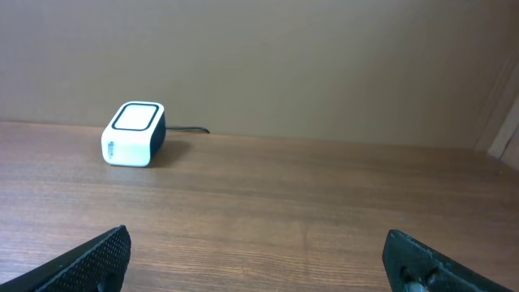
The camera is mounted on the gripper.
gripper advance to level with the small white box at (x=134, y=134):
36.2 cm
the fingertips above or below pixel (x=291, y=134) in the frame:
Below
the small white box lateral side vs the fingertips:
Left
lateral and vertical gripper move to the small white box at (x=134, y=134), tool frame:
22.3 cm to the left, then 10.6 cm down
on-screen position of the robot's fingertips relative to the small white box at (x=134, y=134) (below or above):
Below
